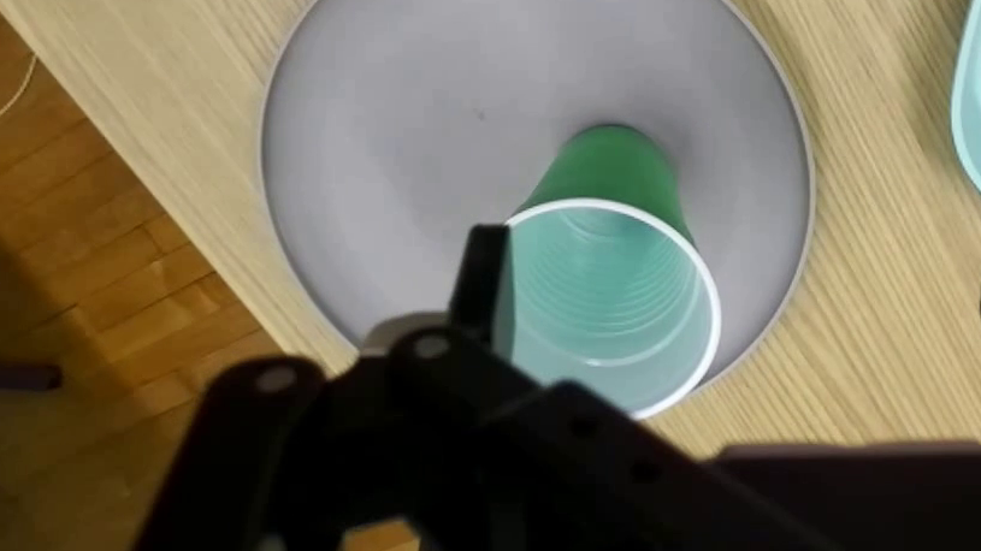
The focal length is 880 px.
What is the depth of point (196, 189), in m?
0.460
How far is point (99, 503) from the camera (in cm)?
164.9
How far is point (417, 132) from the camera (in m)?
0.424
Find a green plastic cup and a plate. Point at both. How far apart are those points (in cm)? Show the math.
Green plastic cup: pixel (616, 330), depth: about 35.9 cm
Plate: pixel (514, 29), depth: about 39.5 cm
Difference in the image plane: about 13.6 cm
Depth difference = 39.5 - 35.9 = 3.6 cm
Total distance = sqrt(difference in the image plane^2 + depth difference^2) = sqrt(13.6^2 + 3.6^2) = 14.1 cm
